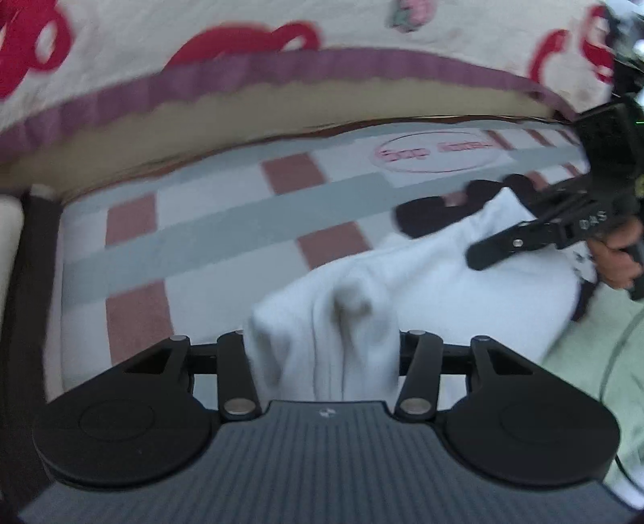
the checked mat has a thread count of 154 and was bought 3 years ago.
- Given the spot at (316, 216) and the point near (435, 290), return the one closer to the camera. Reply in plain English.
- Depth-wise, of the spot at (316, 216) and the point near (435, 290), the nearer is the point near (435, 290).
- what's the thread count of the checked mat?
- 154
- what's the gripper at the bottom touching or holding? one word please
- cloth
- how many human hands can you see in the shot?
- just one
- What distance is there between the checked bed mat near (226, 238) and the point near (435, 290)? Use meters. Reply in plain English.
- The distance from the checked bed mat near (226, 238) to the point near (435, 290) is 0.169 m.
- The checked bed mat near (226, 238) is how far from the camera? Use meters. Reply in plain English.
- The checked bed mat near (226, 238) sits 0.242 m from the camera.
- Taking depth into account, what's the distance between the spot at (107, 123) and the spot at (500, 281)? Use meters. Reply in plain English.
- distance from the spot at (107, 123) to the spot at (500, 281) is roughly 0.431 m
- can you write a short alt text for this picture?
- a black gripper reaches toward a bunched-up white cloth on a checked bed mat while a hand holds another black device nearby.
